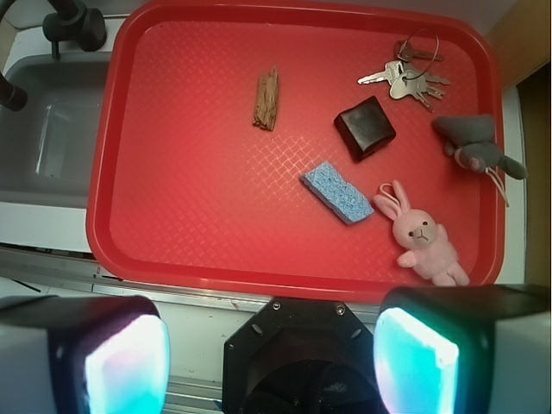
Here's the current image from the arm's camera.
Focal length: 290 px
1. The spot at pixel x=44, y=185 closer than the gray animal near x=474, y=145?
No
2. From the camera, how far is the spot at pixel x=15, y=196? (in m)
The z-distance from the camera to the spot at pixel x=15, y=196 is 0.294m.
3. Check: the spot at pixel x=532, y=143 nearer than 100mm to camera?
No
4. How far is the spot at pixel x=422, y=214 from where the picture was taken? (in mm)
Seen from the camera, the spot at pixel x=422, y=214 lies at a depth of 257mm.
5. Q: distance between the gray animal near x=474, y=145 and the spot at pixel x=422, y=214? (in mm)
Straight-line distance, the gray animal near x=474, y=145 to the spot at pixel x=422, y=214: 78mm.
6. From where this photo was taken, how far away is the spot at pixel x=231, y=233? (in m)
The distance from the camera to the spot at pixel x=231, y=233 is 0.285m.
